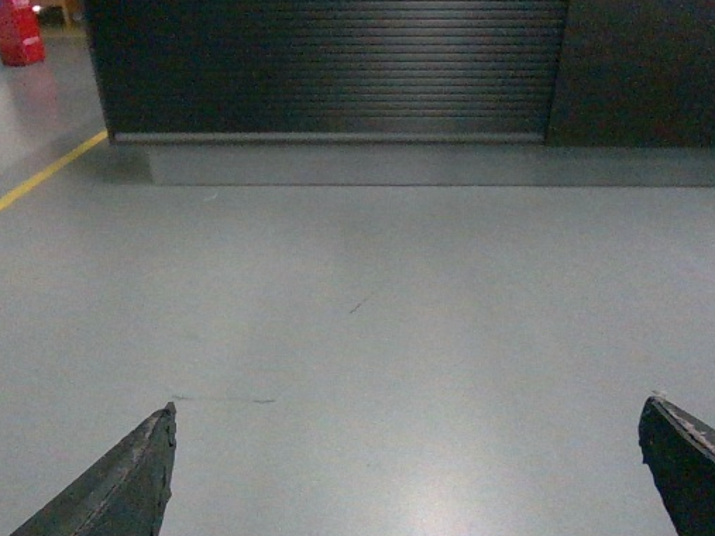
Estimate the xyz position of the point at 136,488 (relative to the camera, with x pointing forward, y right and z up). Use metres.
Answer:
(0.079, -0.032, -0.032)

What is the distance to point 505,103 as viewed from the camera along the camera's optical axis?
5.512 ft

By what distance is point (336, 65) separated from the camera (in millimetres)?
1638

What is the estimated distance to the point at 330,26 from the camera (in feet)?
5.336

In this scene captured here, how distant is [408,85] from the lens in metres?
1.645

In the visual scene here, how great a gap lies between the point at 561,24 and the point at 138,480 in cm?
183.7

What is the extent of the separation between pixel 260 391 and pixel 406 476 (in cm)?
29.6

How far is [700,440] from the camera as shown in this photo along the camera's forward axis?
0.087m

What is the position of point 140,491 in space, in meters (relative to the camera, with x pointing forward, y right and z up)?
(0.081, -0.032, -0.033)

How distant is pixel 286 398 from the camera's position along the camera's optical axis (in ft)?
3.099

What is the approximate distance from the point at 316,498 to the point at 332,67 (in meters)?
1.247

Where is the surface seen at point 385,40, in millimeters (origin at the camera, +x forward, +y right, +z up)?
(1636, 79, 646)

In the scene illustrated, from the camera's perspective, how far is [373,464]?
2.696 ft

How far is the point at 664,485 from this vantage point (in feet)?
0.286

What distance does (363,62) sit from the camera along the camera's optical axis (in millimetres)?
1635

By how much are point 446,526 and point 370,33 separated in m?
1.348
